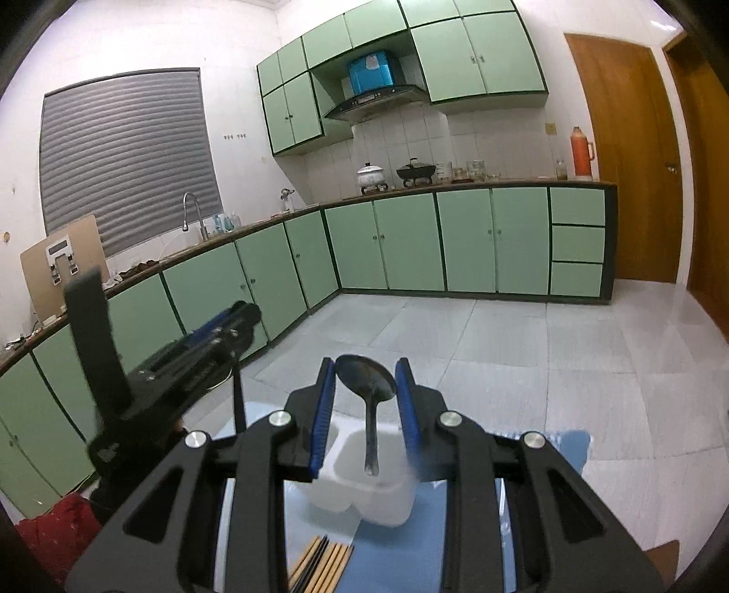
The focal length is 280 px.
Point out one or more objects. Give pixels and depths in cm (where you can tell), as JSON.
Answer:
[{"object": "metal spoon", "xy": [367, 377], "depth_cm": 12.4}, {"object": "red cloth", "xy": [54, 529]}, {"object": "white holder", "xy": [387, 490], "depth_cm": 20.5}, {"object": "blue patterned mat", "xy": [419, 538]}]

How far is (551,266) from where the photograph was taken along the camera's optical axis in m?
1.459

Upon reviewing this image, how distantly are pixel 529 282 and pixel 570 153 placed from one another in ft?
3.555

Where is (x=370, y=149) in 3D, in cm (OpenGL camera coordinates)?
(4.3, 134.2, -227.2)

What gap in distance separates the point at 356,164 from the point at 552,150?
173.4 centimetres

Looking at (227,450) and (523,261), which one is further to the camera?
(523,261)

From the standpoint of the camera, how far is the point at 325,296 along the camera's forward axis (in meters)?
2.268

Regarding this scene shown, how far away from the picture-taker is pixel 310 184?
2.757 meters

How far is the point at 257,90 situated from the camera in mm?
2000

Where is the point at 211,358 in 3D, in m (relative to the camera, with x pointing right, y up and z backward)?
(-0.091, -0.036, -0.144)

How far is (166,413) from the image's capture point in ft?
0.368

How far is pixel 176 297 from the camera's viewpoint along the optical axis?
1234 mm

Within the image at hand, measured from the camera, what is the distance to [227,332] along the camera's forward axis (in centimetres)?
18.2

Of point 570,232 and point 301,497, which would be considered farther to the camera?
point 570,232

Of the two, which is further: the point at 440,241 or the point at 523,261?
the point at 440,241

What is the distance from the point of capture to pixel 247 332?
21.3 cm

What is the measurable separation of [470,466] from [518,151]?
227.7 cm

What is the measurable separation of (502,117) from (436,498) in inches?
90.36
